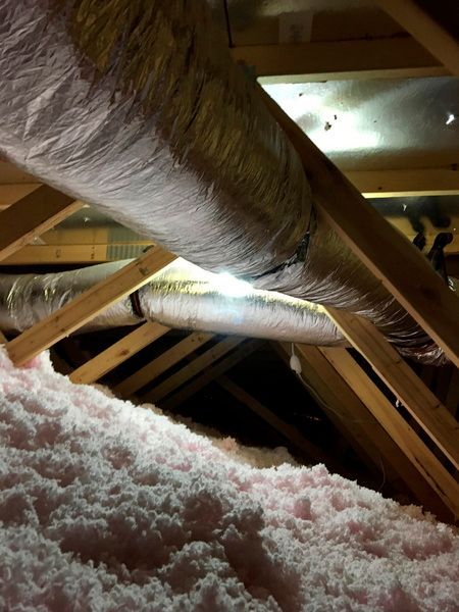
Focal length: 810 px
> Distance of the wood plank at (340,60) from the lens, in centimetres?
The camera is 302.1 centimetres from the wood plank at (340,60).
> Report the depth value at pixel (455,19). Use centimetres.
Roughly 237.7 centimetres.
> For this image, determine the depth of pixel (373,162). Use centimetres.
Close to 375.1 centimetres.
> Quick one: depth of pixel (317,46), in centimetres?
Its depth is about 305.4 centimetres.
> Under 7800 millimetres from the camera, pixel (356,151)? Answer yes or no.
yes
